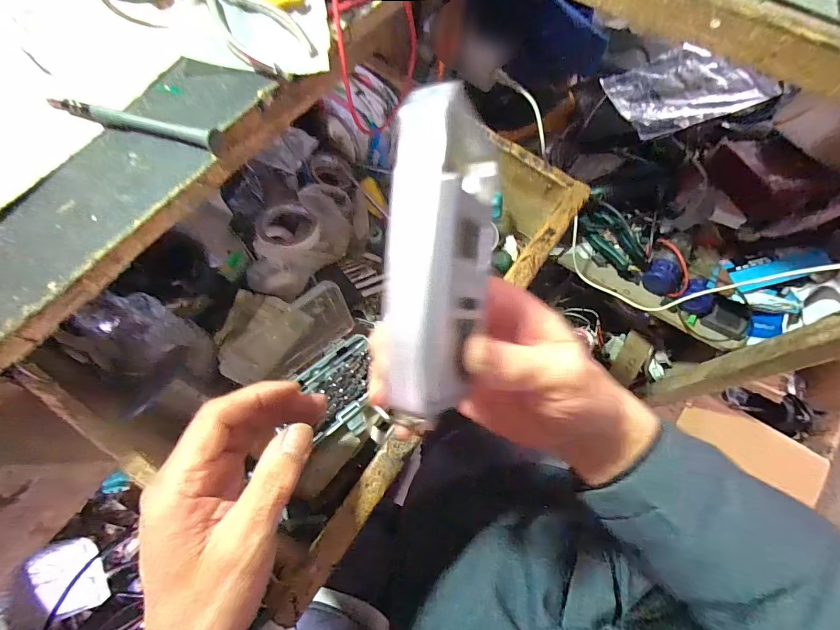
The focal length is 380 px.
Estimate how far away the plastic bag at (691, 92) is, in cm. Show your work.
Opposite edges: (632, 127), (775, 80)
True span across the view ~ 24.3 cm
Apparent span = sqrt((775 - 632)**2 + (127 - 80)**2) = 151 px
Distance = focal length * true span / apparent span = 380 * 24.3 / 151 = 61.2 cm
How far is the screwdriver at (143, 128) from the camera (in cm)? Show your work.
Opposite edges: (48, 102), (214, 142)
True span across the view ~ 10.3 cm
Apparent span = sqrt((214 - 48)**2 + (142 - 102)**2) = 171 px
Distance = focal length * true span / apparent span = 380 * 10.3 / 171 = 22.9 cm
